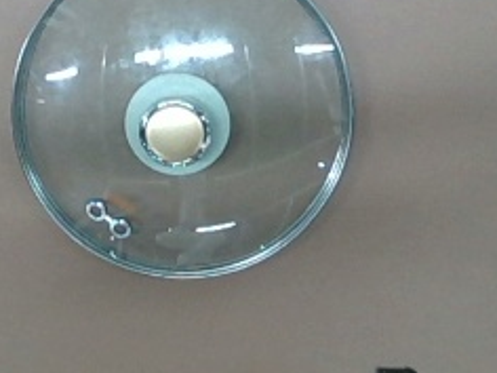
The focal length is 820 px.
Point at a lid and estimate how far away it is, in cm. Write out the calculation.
Position in the image: (184, 106)
Endpoints: (13, 108), (350, 108)
Span in the image = 350 - 13 = 337 px
Real span ≈ 23.7 cm
Distance = focal length · real span / span in the image = 820 · 23.7 / 337 = 57.7 cm
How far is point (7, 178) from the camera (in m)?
0.589
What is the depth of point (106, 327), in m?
0.601
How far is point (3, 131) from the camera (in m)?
0.584
